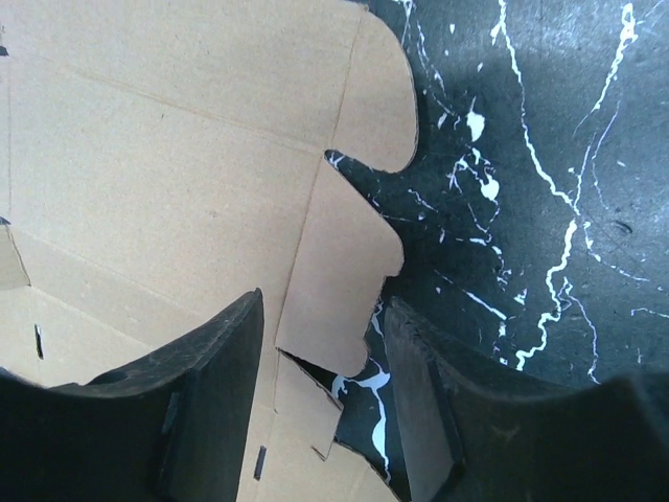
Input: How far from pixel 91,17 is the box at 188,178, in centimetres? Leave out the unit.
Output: 7.9
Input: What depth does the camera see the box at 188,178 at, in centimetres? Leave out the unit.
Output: 18.0
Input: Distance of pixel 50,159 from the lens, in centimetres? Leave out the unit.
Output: 20.8
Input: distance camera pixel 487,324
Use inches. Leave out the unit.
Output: 6.2
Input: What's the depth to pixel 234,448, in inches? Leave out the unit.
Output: 4.1
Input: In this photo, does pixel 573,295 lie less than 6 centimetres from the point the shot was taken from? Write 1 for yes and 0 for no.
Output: 0
